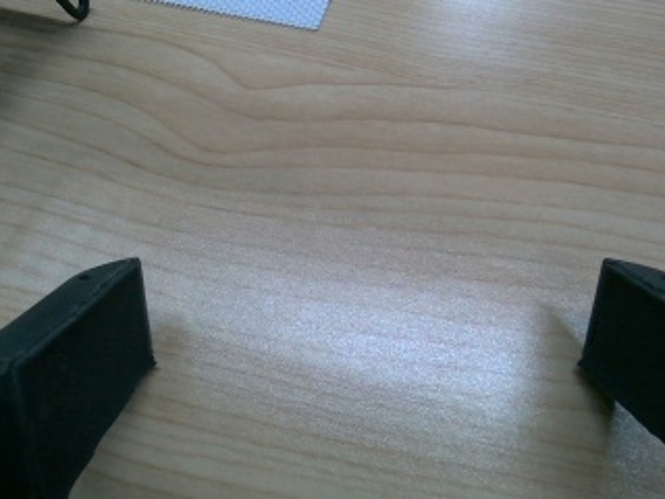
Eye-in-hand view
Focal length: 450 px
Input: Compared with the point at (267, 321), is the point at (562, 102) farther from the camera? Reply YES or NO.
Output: YES
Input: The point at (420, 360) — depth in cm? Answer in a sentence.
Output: The distance between the lens and the point at (420, 360) is 9.7cm.
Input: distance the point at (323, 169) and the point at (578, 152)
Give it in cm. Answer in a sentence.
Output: The point at (578, 152) lies at a distance from the point at (323, 169) of about 6.8cm.
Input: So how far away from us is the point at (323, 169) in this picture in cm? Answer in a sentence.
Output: As far as I can tell, the point at (323, 169) is 11.8cm from the camera.
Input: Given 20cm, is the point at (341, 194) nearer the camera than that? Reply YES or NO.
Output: YES
